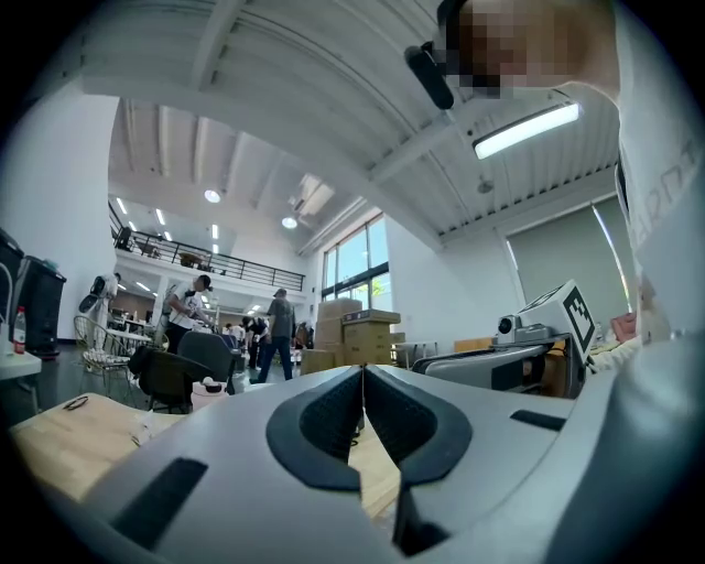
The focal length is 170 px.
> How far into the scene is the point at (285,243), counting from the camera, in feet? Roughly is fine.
Approx. 20 feet
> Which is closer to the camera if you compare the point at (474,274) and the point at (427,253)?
The point at (474,274)
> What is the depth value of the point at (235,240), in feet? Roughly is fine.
Approx. 16 feet
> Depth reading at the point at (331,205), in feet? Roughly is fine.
Approx. 17 feet
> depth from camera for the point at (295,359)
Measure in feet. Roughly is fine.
Approx. 13 feet
